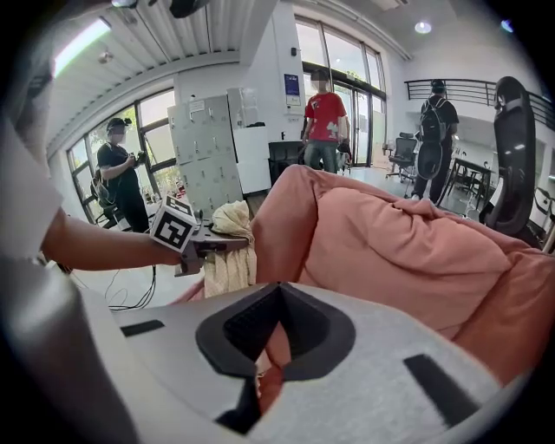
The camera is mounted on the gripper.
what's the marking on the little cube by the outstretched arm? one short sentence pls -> It has black and white square coded patterns on its faces.
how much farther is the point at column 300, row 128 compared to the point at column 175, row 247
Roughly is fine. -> Approx. 2.2 m.
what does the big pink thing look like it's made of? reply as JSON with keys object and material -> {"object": "big pink thing", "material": "soft fabric"}
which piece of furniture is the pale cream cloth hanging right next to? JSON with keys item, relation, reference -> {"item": "cream cloth", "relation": "next to", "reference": "pink sofa or armchair"}
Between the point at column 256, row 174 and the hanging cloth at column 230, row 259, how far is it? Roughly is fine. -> Approx. 2.0 m.
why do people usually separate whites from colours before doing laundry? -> To stop dye staining the whites
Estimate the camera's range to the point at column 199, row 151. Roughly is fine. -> Approx. 1.7 m.
